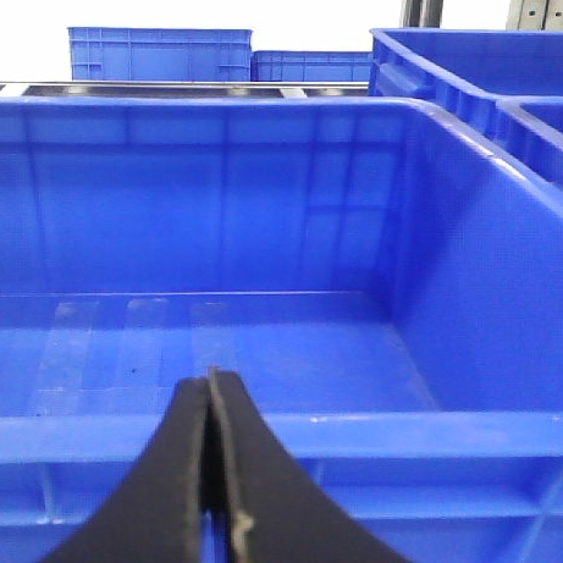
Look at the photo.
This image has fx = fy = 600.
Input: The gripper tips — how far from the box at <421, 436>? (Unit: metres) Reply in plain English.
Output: Measured at the fingertips, my distance to the box at <421, 436> is 0.065 metres.
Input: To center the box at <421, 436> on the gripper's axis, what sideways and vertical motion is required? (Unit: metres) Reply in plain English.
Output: To center the box at <421, 436> on the tool axis, the gripper moves 0.054 metres right and 0.024 metres down.
